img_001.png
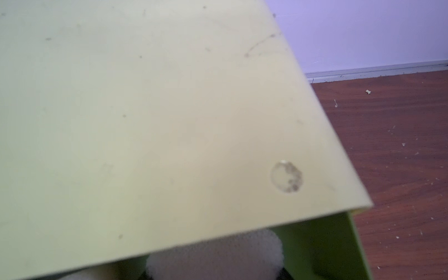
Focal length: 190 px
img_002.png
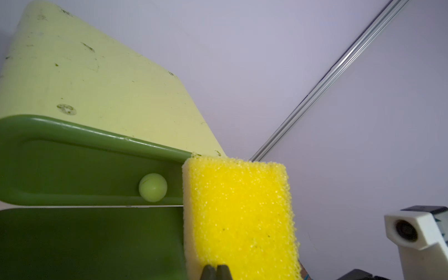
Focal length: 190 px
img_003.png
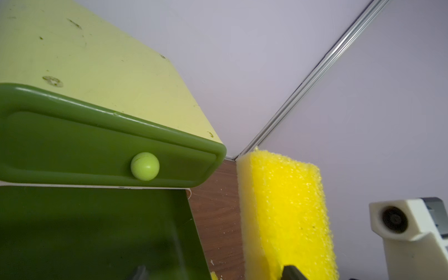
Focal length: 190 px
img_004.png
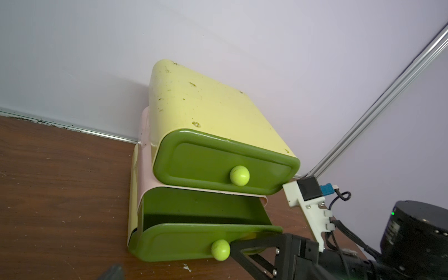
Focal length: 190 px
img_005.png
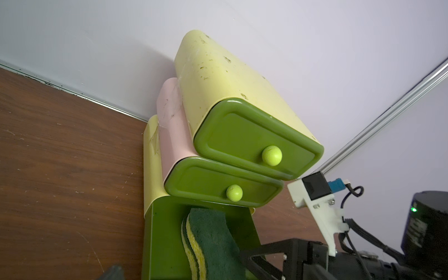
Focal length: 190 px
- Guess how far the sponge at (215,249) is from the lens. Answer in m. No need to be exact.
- Close to 0.26 m.
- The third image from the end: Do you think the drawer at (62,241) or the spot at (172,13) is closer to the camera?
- Closer: the drawer at (62,241)
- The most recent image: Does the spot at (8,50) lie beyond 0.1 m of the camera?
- Yes
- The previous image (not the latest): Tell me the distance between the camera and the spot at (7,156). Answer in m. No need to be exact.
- Depth: 0.30 m.
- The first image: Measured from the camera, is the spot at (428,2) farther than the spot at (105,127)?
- Yes
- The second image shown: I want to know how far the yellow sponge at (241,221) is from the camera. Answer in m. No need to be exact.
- The yellow sponge at (241,221) sits about 0.10 m away.
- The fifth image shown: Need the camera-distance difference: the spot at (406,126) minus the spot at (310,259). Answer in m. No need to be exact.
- Roughly 0.49 m farther from the camera.
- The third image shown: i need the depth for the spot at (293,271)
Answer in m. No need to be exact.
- About 0.08 m from the camera.
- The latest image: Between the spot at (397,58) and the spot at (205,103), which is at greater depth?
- The spot at (397,58).
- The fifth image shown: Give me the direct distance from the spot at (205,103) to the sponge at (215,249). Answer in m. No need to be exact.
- Approximately 0.20 m.
